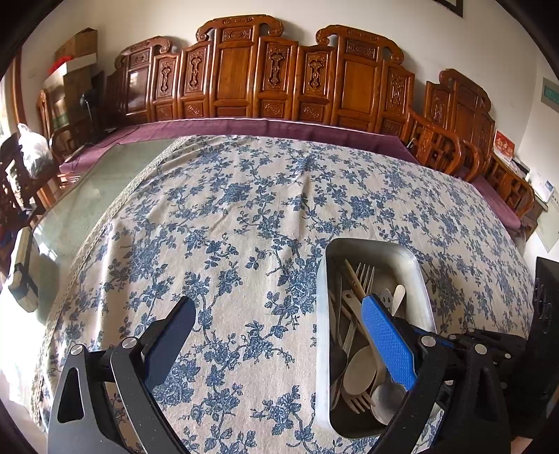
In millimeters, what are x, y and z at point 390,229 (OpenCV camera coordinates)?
(194, -14, 339)

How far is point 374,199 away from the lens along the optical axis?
0.396m

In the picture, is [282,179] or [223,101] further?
[223,101]

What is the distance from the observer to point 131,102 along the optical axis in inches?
40.23

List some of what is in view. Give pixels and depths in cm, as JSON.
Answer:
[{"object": "steel tray", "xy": [412, 258], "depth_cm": 23.0}, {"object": "blue-flowered tablecloth", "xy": [244, 209], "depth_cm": 34.7}]

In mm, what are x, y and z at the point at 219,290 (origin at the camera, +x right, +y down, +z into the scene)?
(-71, 63, 245)

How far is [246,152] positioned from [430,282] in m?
0.476

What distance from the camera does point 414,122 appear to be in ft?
2.950

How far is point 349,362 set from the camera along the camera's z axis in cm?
18.4

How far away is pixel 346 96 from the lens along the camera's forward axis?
0.967 m

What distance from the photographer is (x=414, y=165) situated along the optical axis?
55.8cm

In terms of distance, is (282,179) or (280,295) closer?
(280,295)

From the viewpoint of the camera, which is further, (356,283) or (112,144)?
(112,144)

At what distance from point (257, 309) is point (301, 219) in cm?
16.3

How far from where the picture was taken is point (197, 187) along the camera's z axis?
1.259 feet

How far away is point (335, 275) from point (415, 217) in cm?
25.0

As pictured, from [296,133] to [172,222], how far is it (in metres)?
0.774

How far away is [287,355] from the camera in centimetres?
19.9
